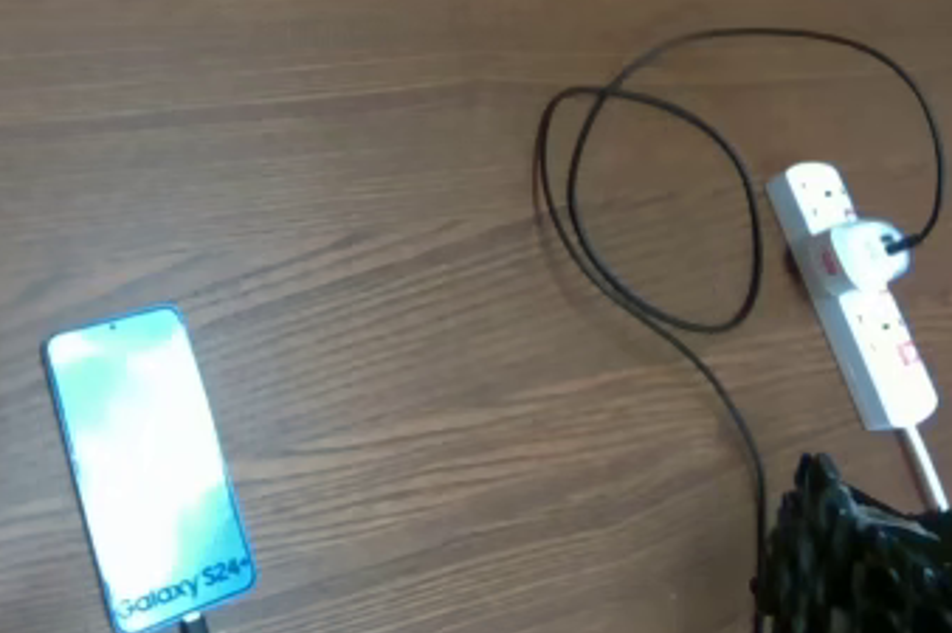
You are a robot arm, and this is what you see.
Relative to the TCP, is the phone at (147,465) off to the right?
no
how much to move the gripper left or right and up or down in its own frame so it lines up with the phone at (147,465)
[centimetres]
left by 10.9 / down by 26.7
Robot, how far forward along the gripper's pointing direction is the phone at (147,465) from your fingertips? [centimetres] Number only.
29.8
